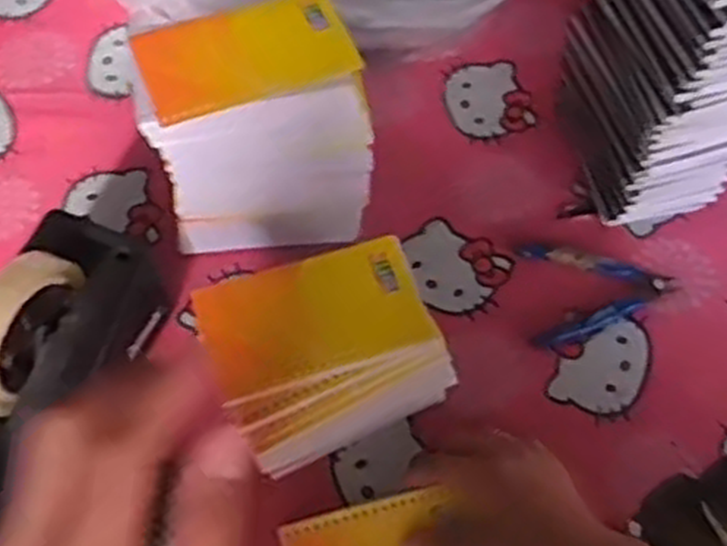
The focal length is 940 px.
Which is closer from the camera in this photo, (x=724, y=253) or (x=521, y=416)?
(x=521, y=416)

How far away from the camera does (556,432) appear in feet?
2.133

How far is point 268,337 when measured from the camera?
0.567 metres

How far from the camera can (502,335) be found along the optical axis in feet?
2.270

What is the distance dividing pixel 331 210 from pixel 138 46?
6.99 inches

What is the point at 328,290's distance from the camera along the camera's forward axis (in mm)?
584

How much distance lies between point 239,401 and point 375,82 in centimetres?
36.5

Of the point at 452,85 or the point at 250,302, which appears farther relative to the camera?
the point at 452,85

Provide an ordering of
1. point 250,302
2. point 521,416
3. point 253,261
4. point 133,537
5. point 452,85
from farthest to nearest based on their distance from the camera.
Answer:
1. point 452,85
2. point 253,261
3. point 521,416
4. point 250,302
5. point 133,537

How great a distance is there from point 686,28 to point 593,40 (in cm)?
12.0

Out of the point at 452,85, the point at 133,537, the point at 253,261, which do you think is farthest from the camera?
the point at 452,85

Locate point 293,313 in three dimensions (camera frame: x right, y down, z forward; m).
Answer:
(-0.042, 0.025, 0.575)

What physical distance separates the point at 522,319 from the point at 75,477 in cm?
45.8

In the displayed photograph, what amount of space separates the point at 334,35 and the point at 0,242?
312 mm

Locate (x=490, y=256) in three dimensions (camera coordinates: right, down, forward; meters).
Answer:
(0.098, -0.012, 0.725)

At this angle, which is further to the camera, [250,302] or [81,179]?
[81,179]

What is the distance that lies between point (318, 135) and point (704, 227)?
0.331 meters

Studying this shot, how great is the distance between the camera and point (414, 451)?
64.7 cm

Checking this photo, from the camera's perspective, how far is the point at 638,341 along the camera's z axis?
2.269 ft

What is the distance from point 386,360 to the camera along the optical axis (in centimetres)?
56.9

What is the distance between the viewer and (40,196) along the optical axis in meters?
0.756

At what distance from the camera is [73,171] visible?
767 millimetres

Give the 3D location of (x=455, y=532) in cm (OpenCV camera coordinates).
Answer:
(5.9, 16.7, 60.4)
